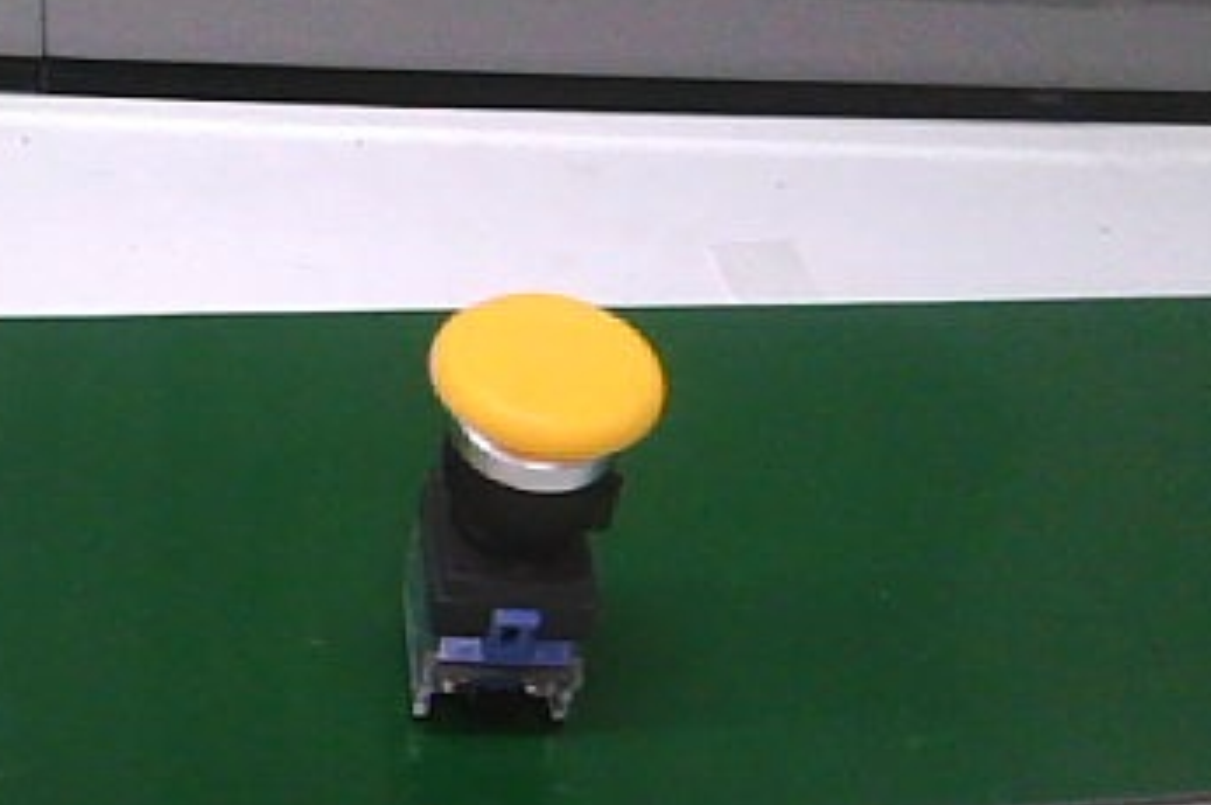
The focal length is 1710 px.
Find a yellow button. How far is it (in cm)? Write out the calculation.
Pixel: (540, 372)
Opposite edges: (432, 378), (663, 378)
Size in pixels = 663 - 432 = 231 px
Actual size: about 3.7 cm
Depth = focal length * actual size / size in pixels = 1710 * 3.7 / 231 = 27.4 cm
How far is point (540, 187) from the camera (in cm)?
57.0
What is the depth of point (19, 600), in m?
0.329
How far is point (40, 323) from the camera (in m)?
0.386
